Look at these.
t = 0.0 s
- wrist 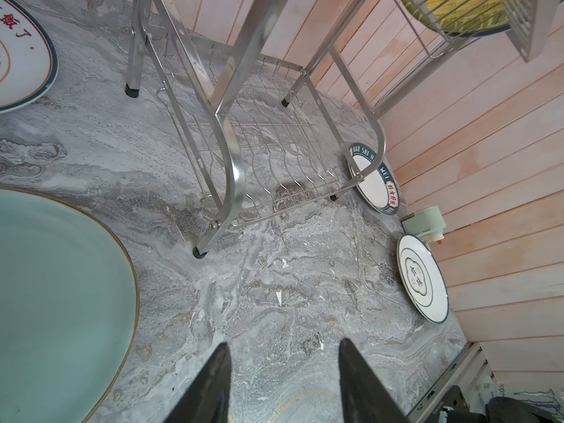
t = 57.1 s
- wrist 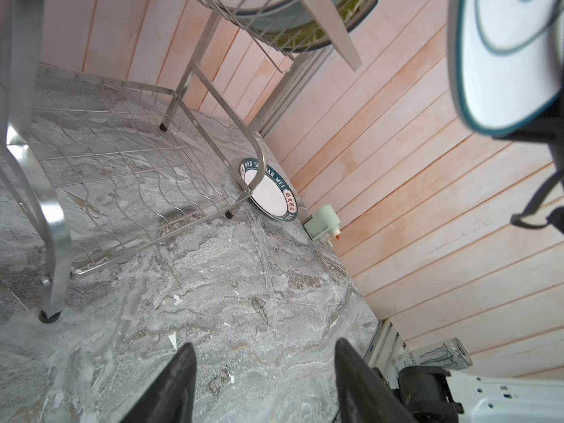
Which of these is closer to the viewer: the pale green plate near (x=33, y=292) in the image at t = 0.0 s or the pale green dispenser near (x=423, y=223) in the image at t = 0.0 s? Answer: the pale green plate
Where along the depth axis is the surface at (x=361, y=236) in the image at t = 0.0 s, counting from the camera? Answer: 51.3 cm
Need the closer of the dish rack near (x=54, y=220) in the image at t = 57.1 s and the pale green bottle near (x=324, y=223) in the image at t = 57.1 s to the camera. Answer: the dish rack
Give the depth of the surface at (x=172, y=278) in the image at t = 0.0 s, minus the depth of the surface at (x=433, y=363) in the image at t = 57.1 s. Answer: -28.3 cm
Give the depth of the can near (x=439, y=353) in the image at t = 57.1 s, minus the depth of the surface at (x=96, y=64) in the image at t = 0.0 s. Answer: 22.4 cm
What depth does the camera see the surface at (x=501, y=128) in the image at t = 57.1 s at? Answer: 14.2 cm
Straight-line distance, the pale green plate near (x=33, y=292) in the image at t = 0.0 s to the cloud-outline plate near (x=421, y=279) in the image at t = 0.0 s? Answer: 67.8 cm
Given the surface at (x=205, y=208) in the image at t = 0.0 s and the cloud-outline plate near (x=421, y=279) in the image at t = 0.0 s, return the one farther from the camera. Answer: the cloud-outline plate near (x=421, y=279) in the image at t = 0.0 s
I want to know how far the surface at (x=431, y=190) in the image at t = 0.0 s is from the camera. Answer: 73.4 cm
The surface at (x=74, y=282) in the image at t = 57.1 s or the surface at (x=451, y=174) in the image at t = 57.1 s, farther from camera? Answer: the surface at (x=451, y=174) in the image at t = 57.1 s
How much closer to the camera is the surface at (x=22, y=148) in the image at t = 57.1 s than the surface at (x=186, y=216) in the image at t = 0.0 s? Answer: 16.0 cm
